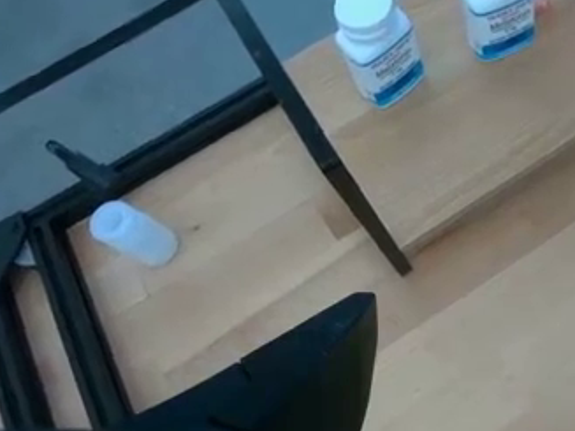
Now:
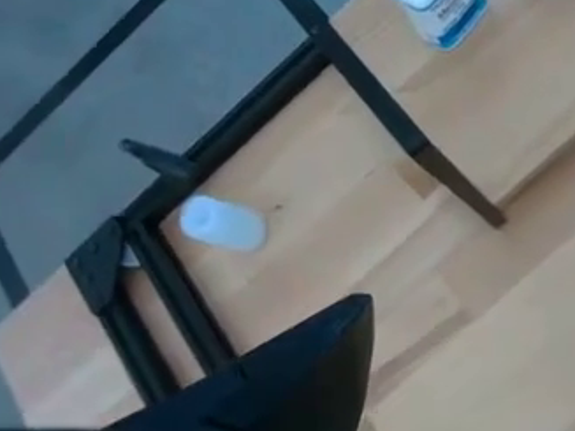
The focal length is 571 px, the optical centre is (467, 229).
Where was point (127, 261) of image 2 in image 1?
[22, 259]
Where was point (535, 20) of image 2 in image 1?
[464, 94]
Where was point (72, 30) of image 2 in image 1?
[24, 50]
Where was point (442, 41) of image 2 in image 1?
[377, 98]
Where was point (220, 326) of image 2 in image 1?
[107, 338]
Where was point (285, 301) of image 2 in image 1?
[182, 321]
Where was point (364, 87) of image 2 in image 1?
[293, 106]
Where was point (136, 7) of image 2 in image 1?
[97, 40]
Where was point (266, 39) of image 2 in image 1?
[222, 92]
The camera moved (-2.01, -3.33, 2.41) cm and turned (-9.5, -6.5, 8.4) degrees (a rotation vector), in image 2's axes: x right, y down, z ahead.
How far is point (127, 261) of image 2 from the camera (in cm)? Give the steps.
In image 1: (22, 259)
Lens distortion: too large to triangulate
Depth ≈ 46.9 cm
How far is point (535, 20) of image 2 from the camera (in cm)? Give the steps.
In image 1: (464, 94)
Lens distortion: small
With the camera's turn undone = (464, 94) rotated by (9.5, 6.5, -8.4) degrees = (502, -14)
Parallax in y = -14 - 20 = -34 px
Pixels from centre = -14 - 229 = -243 px
Depth = (focal length · move down - pixels from centre · move ahead) / parallax = (571 · (-3.33) - (-243) · 2.41) / (-34) = (-1901.43 - (-585.63)) / (-34) = -1315.8 / (-34) = 38.7 cm
